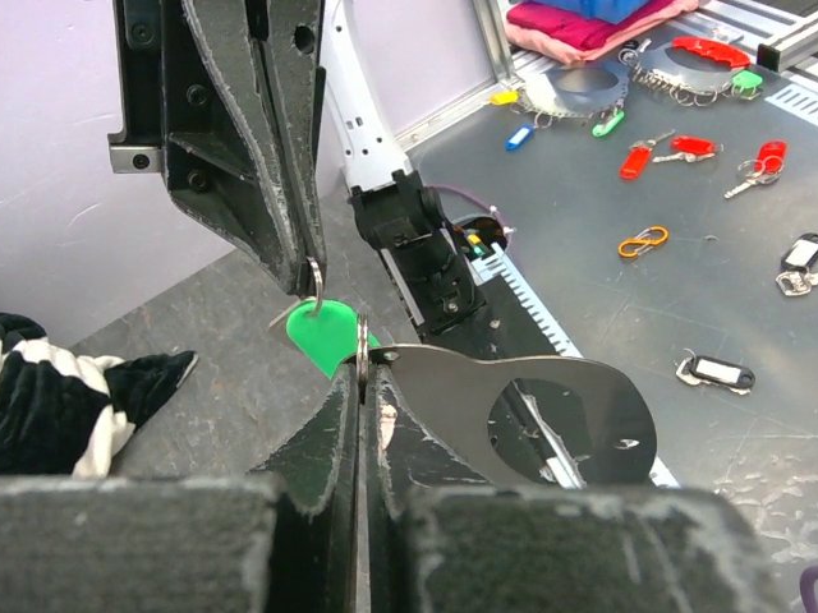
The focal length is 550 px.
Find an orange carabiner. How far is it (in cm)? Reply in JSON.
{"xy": [653, 236], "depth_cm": 57.0}
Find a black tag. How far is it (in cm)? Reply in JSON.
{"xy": [810, 243], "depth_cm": 49.1}
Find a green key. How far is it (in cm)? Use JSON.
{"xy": [322, 332], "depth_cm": 16.3}
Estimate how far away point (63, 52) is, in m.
0.694
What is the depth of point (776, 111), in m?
0.601
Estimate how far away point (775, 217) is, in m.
0.526
